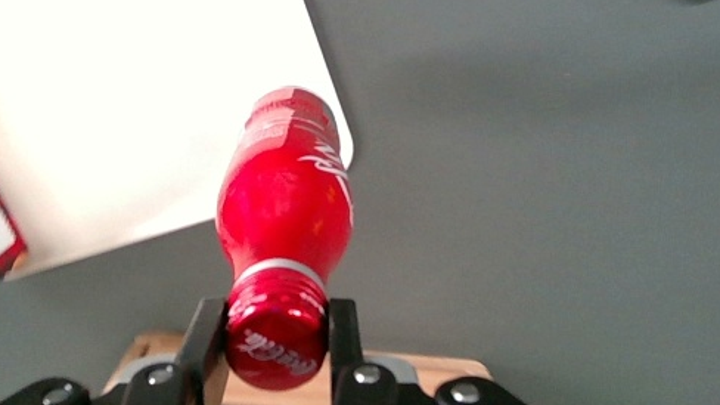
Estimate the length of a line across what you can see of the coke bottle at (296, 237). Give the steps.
True span ≈ 4.2 cm
Opposite edges: (222, 244), (352, 233)
Span in pixels = √((352 - 222)² + (244 - 233)²) = 130 px
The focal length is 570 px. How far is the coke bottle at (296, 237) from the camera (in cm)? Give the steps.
Depth = focal length · true span / span in pixels = 570 · 4.2 / 130 = 18.4 cm
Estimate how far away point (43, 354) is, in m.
0.527
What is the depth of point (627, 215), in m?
0.458
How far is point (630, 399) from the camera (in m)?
0.512
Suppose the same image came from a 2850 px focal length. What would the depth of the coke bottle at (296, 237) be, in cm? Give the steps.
Depth = focal length · true span / span in pixels = 2850 · 4.2 / 130 = 92.1 cm
